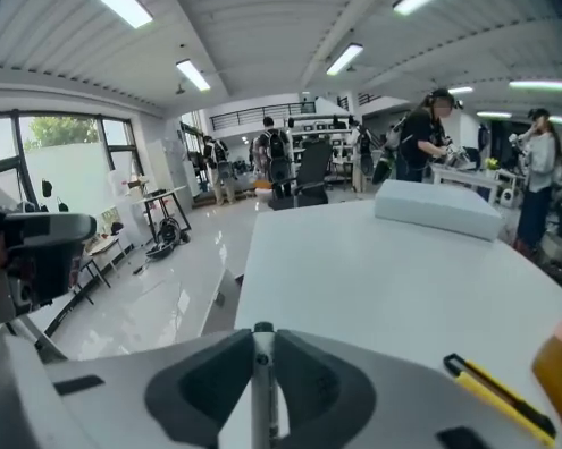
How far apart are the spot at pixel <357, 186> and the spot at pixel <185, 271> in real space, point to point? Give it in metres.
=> about 3.61 metres
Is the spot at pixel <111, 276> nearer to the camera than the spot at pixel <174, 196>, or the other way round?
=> the spot at pixel <111, 276>
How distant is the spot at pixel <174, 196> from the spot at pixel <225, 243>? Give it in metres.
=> about 1.31 metres
